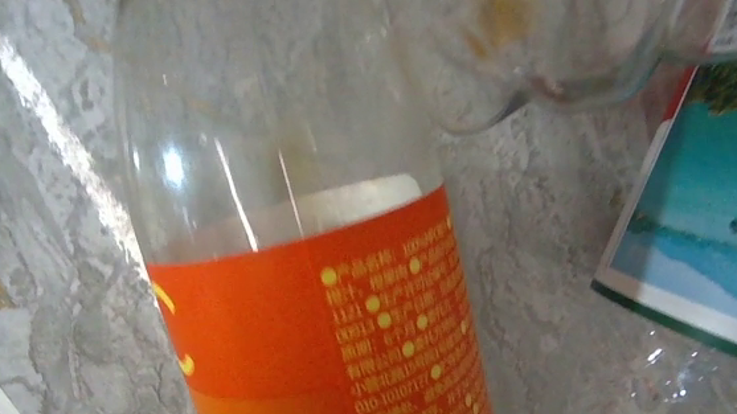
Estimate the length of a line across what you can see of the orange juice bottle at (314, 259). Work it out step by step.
True span ~ 4.9 cm
Endpoints: (155, 292), (452, 231)
Span in pixels = sqrt((452 - 155)**2 + (292 - 231)**2) = 303 px
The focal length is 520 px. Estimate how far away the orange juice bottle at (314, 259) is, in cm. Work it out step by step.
Depth = focal length * true span / span in pixels = 520 * 4.9 / 303 = 8.4 cm
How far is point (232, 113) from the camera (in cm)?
11.8
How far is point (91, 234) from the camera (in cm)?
13.1
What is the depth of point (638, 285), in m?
0.097
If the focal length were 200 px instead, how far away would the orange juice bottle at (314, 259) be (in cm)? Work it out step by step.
Depth = focal length * true span / span in pixels = 200 * 4.9 / 303 = 3.2 cm
